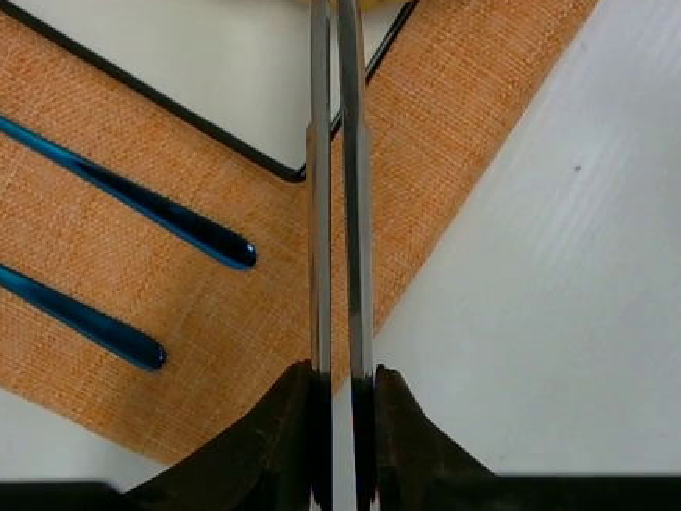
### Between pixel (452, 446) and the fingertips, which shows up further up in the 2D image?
the fingertips

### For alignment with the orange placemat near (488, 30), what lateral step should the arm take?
right 4.4cm

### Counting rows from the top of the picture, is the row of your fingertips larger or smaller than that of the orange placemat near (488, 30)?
larger

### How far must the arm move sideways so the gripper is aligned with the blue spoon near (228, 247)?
left 4.3cm

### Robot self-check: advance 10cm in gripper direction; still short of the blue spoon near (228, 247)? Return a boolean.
false

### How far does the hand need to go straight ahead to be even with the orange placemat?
about 11.0cm

